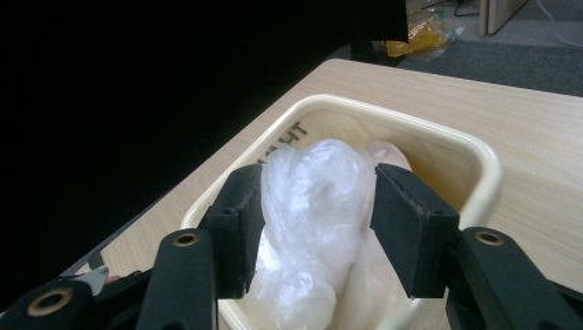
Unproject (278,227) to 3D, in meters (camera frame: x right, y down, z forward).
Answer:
(-0.007, 0.035, 0.165)

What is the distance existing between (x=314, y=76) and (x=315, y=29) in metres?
1.033

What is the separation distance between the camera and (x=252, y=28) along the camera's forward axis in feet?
4.141

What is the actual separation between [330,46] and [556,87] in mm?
972

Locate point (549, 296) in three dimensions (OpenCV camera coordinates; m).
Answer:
(0.045, 0.023, 0.052)

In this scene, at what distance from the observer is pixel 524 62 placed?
1.277m

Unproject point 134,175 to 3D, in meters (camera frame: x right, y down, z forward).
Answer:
(-0.636, 0.042, 1.206)

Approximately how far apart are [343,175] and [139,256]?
0.373 m

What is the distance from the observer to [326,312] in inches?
6.14

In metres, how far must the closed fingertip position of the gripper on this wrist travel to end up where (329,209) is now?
0.064

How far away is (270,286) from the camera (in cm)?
16.4

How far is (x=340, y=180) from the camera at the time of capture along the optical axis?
0.576 ft

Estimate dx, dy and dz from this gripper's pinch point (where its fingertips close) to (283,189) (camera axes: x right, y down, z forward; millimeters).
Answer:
(-13, 7, 57)

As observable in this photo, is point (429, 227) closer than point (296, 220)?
Yes

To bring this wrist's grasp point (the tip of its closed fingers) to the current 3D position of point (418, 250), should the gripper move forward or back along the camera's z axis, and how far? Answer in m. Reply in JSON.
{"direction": "back", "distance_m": 0.038}

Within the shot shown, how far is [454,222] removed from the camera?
0.233 feet

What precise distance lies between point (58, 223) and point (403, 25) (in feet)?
5.541

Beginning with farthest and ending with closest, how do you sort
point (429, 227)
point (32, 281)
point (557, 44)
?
point (557, 44)
point (32, 281)
point (429, 227)

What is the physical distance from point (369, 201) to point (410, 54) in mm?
1725

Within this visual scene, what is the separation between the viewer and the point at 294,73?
149.7 cm

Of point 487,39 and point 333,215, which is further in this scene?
point 487,39

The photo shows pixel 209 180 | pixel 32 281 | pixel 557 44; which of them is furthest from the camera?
pixel 557 44

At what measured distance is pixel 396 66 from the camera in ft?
5.318

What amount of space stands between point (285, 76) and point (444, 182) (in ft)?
4.442

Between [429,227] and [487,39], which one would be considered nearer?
[429,227]

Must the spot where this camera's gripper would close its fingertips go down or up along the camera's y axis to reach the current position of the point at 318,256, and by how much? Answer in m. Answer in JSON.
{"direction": "down", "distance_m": 0.042}

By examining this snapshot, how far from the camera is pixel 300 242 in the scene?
6.31 inches
